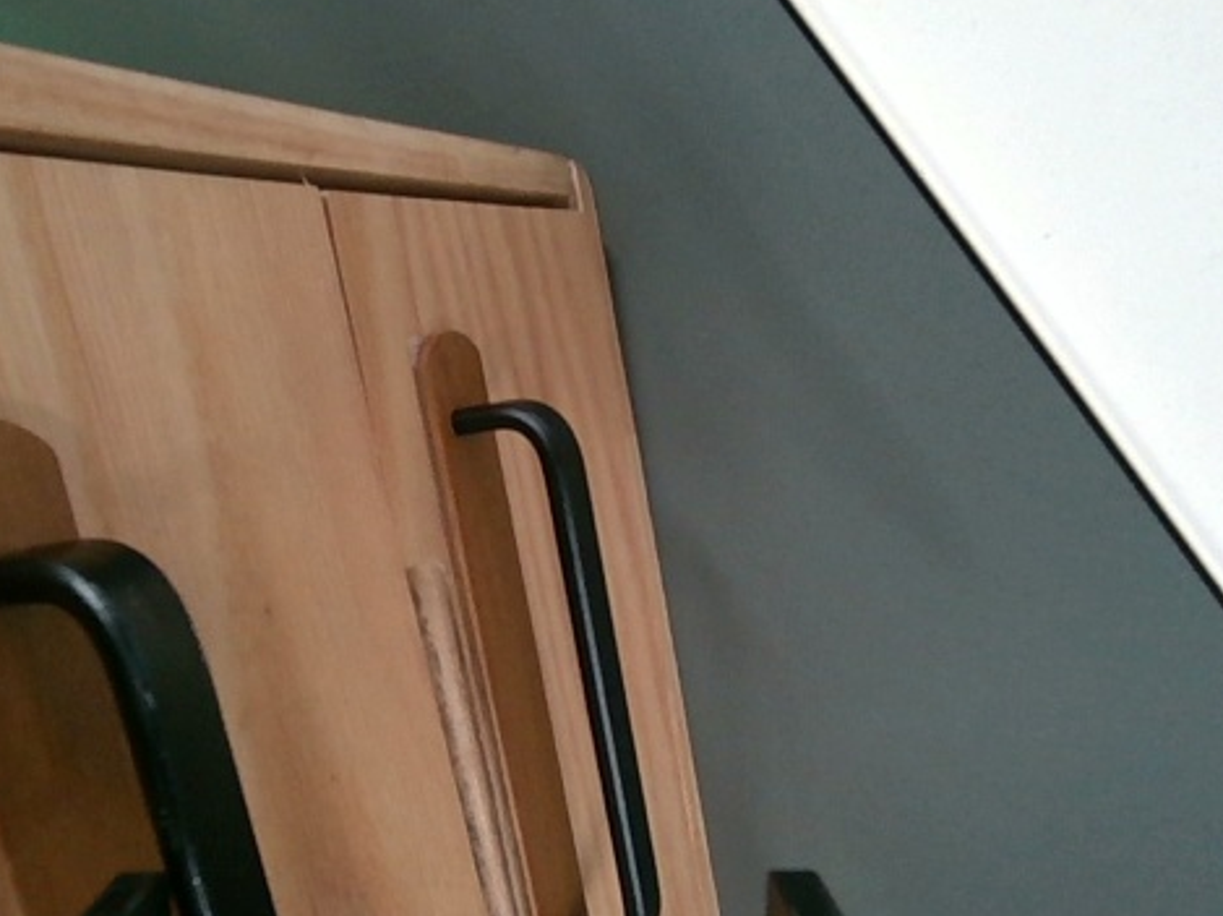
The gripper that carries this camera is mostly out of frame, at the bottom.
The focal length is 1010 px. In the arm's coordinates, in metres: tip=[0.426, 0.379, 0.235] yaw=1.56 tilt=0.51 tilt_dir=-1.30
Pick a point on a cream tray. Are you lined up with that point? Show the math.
Cream tray: pixel (1138, 230)
Where the gripper would land: (827, 521)
Offset right in the image ≈ 0.088 m
Offset up in the image ≈ 0.100 m
Image right, in the arm's axes = (cos(yaw), sin(yaw)) = (cos(1.56), sin(1.56)) = (0.011, 1.000)
Image up, in the arm's axes = (-sin(yaw), cos(yaw)) = (-1.000, 0.011)
Move = offset right · image right + offset up · image up = 0.088 · (0.011, 1.000) + 0.100 · (-1.000, 0.011) = (-0.099, 0.089) m
New position = tip + move = (0.426, 0.379) + (-0.099, 0.089) = (0.327, 0.468) m
Distance to move = √((-0.099)² + 0.089²) = 0.133 m
Lined up (within 0.02 m)? 0.133 ≥ 0.02, so no
